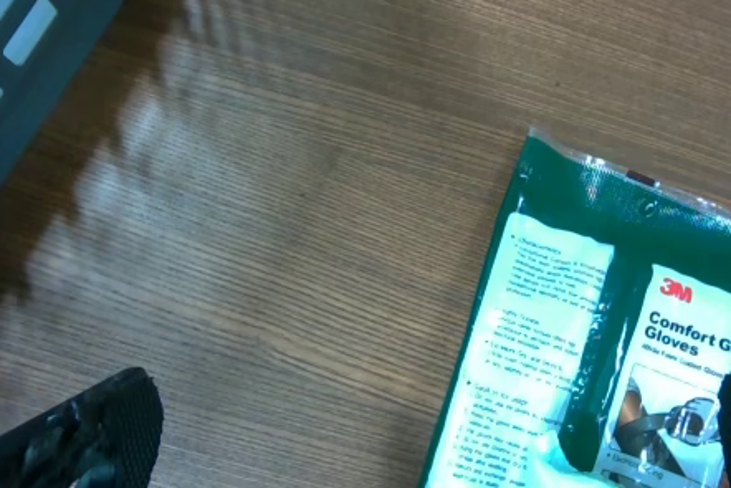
(1) The green glove pack seen at (x=617, y=316) sideways from the fingers: how far (inches)? Just the number. Use signs: + is right.
Solution: +3.1
